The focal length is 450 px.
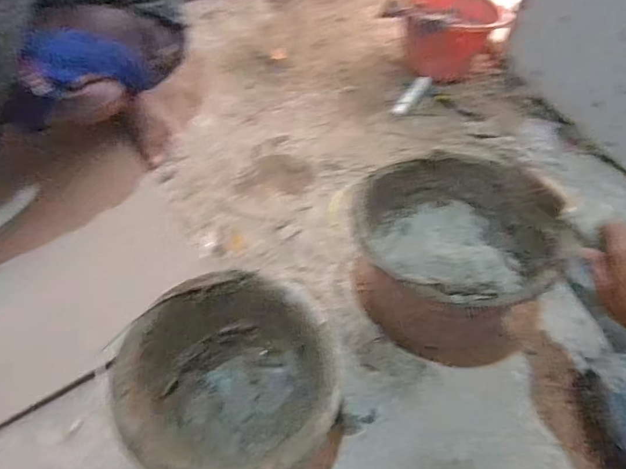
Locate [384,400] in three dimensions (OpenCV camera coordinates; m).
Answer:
(0.104, 0.240, 0.655)

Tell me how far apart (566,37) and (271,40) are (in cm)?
72.3

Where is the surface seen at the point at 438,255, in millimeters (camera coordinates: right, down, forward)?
(182, 31, 652)

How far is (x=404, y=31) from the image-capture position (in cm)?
110.9

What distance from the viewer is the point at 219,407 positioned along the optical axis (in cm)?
63.5

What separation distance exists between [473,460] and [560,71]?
0.824 meters

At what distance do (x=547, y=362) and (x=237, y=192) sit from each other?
0.615m

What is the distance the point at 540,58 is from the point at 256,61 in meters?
0.690

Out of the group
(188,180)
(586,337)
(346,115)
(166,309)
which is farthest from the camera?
(346,115)

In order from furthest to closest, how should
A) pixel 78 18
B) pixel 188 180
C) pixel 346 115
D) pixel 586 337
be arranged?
pixel 346 115 → pixel 188 180 → pixel 586 337 → pixel 78 18

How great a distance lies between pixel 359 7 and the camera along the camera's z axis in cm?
127.0

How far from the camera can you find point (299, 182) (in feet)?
2.997

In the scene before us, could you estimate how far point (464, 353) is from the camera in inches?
27.10

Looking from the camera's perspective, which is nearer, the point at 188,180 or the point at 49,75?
the point at 49,75

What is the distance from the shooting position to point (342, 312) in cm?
72.5

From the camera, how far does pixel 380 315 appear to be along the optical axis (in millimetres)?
712

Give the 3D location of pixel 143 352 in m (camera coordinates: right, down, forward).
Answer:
(-0.207, 0.143, 0.546)

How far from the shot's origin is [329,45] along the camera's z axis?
119.9 centimetres

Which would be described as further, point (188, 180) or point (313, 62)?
point (313, 62)

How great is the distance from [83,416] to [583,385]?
28.25 inches

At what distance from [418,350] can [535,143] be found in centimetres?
56.4

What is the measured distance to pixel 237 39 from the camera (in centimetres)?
123.0

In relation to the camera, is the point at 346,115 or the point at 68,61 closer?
the point at 68,61
